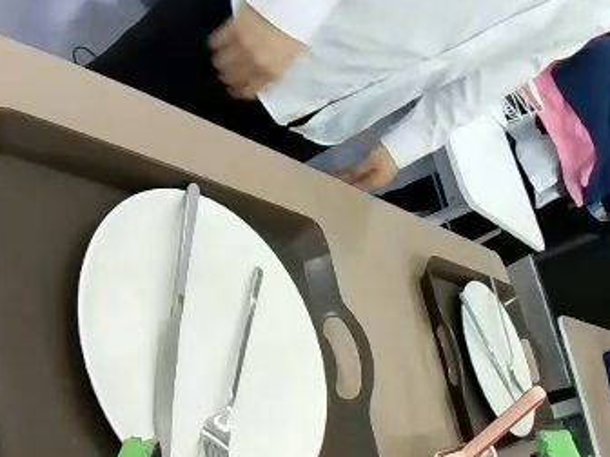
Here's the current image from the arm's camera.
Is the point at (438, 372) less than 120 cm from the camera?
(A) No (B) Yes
B
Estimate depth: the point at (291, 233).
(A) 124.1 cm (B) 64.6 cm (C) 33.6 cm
B
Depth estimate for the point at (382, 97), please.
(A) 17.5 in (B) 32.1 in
B
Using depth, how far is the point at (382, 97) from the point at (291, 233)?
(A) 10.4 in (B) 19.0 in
A
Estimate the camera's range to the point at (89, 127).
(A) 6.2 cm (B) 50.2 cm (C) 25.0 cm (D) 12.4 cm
B
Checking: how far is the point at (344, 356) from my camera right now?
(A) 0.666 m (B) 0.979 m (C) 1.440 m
A
